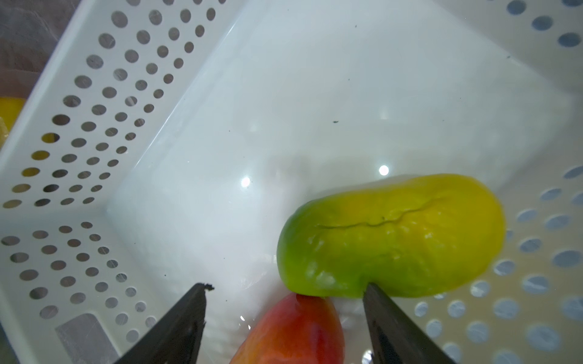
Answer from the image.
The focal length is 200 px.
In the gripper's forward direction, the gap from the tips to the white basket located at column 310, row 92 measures 4.3 inches.
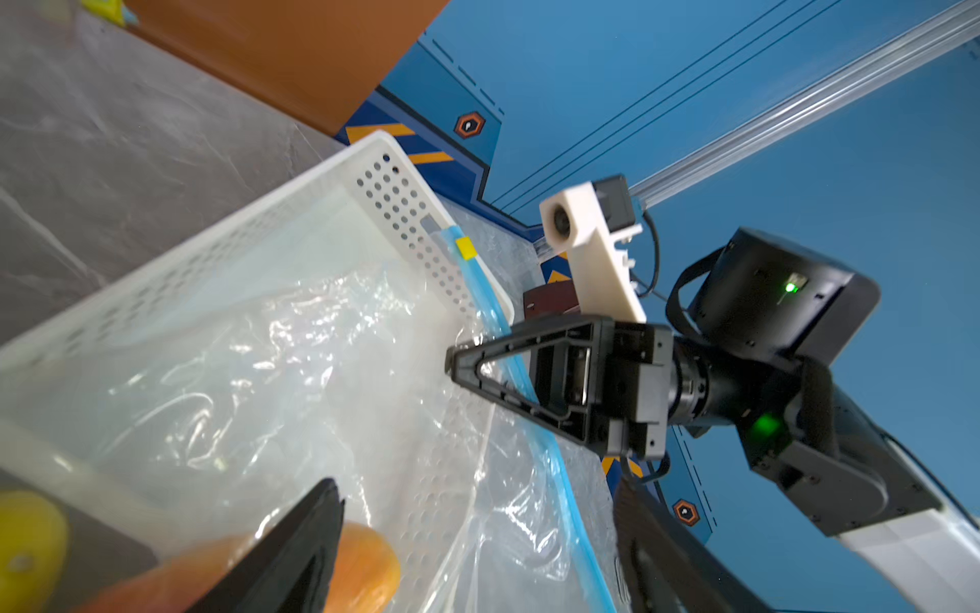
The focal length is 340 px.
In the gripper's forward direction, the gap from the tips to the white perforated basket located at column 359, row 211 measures 13.5 inches.
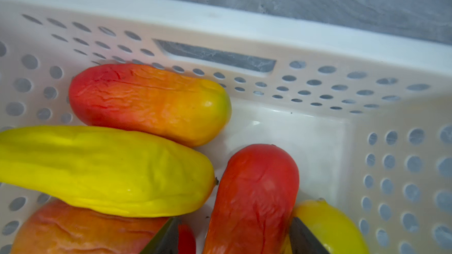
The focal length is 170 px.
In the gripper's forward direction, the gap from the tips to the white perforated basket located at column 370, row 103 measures 1.7 inches.
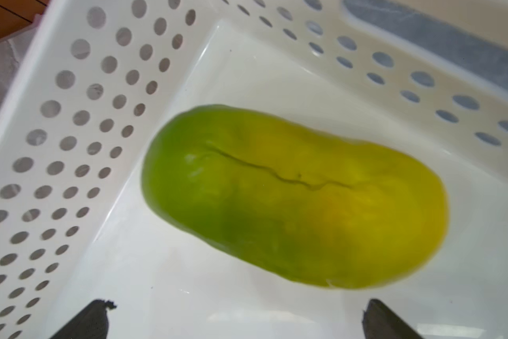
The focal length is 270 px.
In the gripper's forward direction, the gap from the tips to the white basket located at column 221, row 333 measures 1.4 inches.
